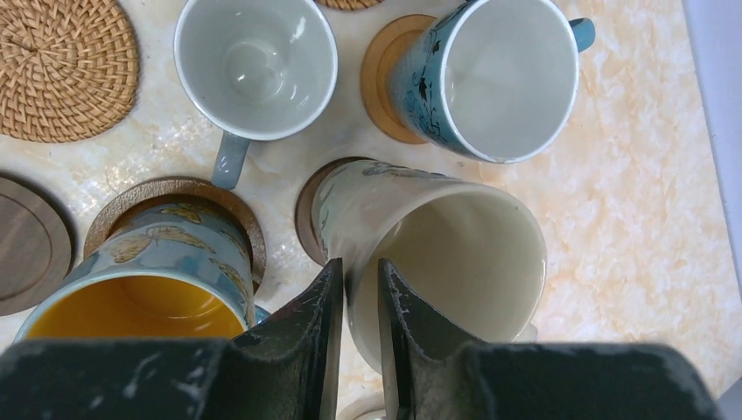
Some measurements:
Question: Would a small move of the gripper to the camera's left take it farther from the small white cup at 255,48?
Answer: No.

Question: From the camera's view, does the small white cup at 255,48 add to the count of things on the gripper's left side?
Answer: Yes.

